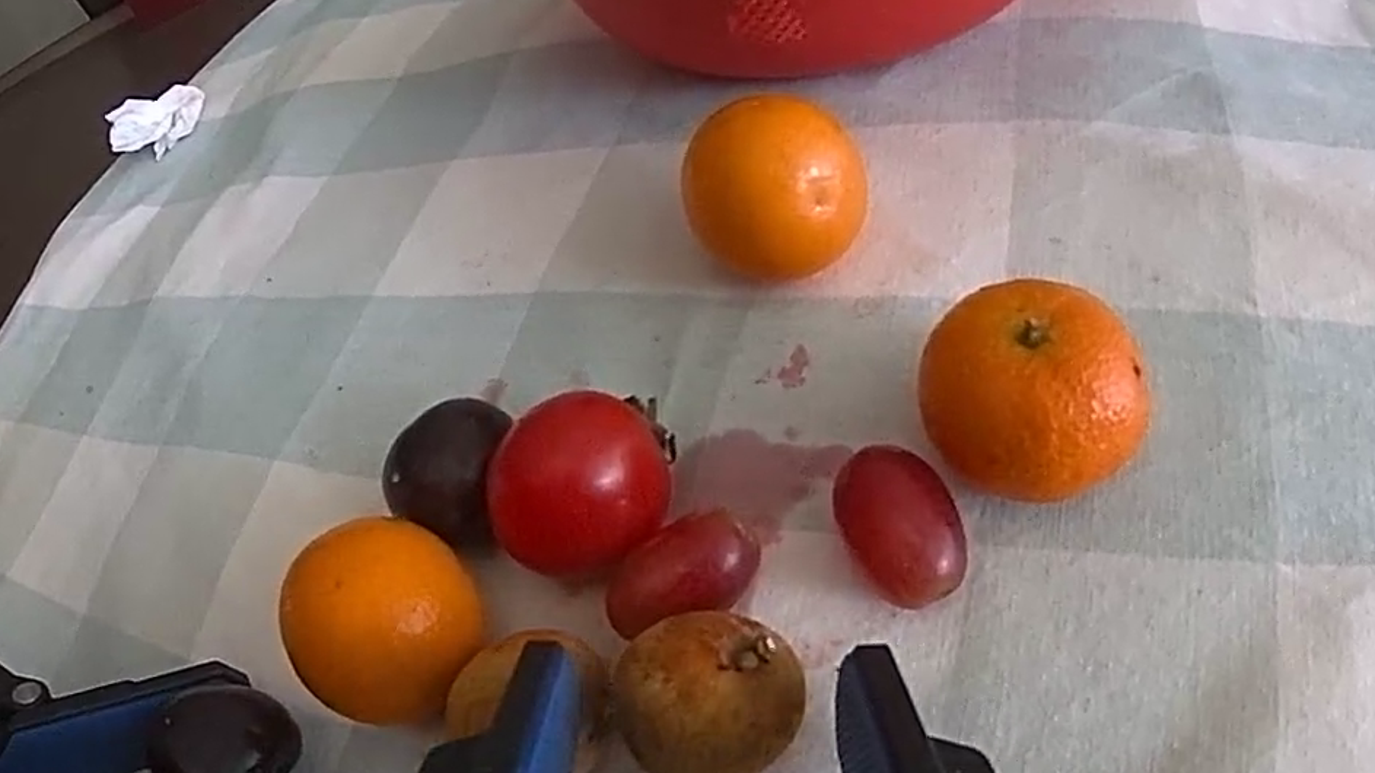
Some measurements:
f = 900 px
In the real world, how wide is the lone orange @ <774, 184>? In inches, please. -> 1.5 in
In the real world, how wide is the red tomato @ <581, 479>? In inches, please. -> 1.2 in
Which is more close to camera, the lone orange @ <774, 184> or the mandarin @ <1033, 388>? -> the mandarin
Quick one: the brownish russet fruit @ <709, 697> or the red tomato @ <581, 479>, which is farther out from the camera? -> the red tomato
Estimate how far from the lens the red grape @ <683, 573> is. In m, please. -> 0.142 m
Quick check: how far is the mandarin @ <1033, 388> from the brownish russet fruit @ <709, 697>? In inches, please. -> 2.6 in
